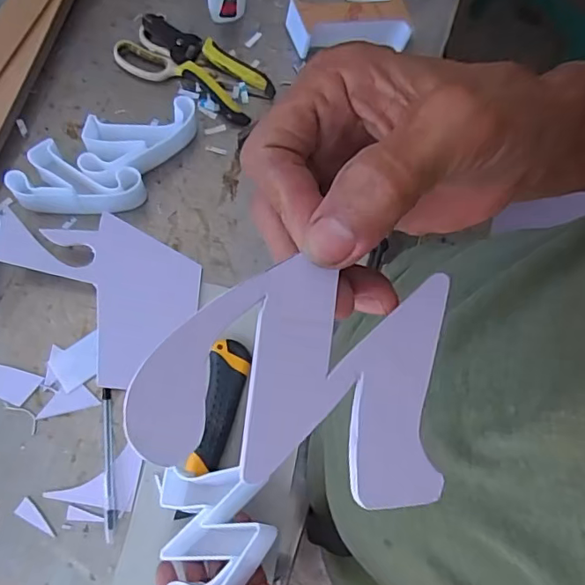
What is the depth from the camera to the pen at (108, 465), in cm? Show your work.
Edge pixels: (107, 388), (110, 542)
Actual span across the view ≈ 14.5 cm
Span in pixels = √((110 - 107)² + (542 - 388)²) = 154 px
Focal length ≈ 520 px
Distance = focal length · actual span / span in pixels = 520 · 14.5 / 154 = 49.0 cm
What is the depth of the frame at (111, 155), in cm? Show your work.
Edge pixels: (3, 179), (195, 136)
Actual span across the view ≈ 21.2 cm
Span in pixels = √((195 - 3)² + (179 - 136)²) = 197 px
Distance = focal length · actual span / span in pixels = 520 · 21.2 / 197 = 56.0 cm
